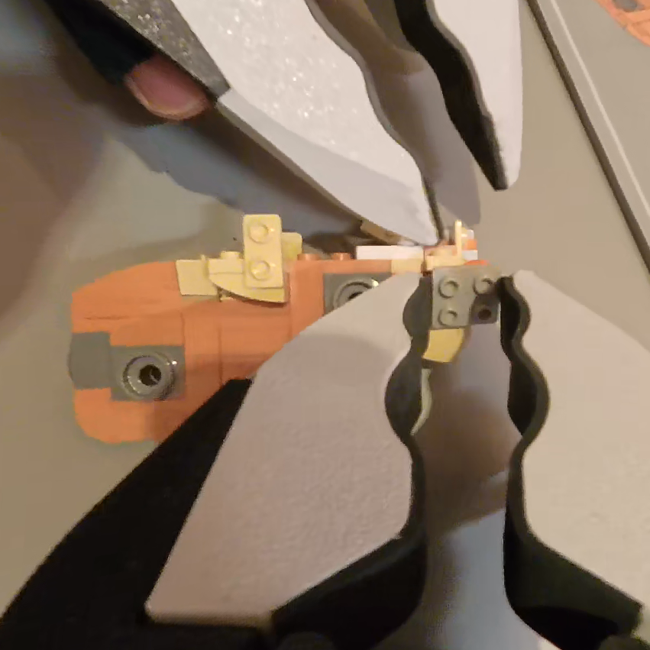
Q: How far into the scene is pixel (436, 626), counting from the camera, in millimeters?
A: About 151 millimeters.
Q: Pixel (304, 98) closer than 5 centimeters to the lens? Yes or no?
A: No.
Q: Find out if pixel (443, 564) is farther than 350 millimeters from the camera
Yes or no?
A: No.
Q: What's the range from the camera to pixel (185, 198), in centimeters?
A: About 18.9 centimeters.
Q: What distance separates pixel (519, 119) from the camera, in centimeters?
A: About 13.9 centimeters.
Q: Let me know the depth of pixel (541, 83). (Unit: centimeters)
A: About 18.8 centimeters.
